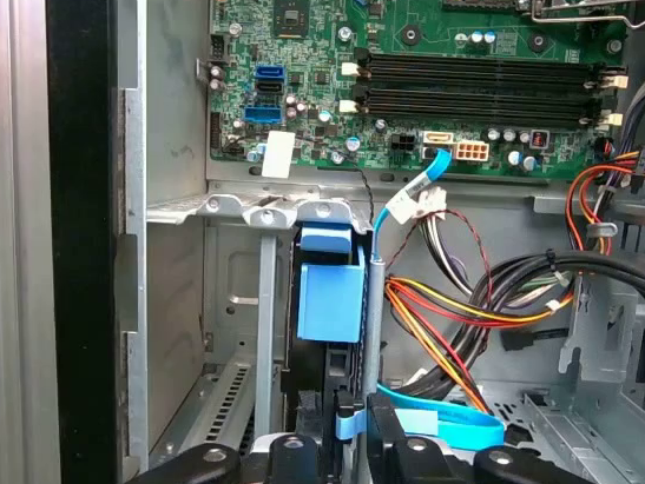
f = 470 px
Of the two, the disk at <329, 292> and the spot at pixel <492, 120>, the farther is the spot at pixel <492, 120>.
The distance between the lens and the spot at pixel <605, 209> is 269 millimetres.
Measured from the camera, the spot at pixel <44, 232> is 320 millimetres away.
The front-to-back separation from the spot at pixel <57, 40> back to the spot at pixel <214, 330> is 192 millimetres.
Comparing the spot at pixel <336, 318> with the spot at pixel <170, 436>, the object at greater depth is the spot at pixel <170, 436>.
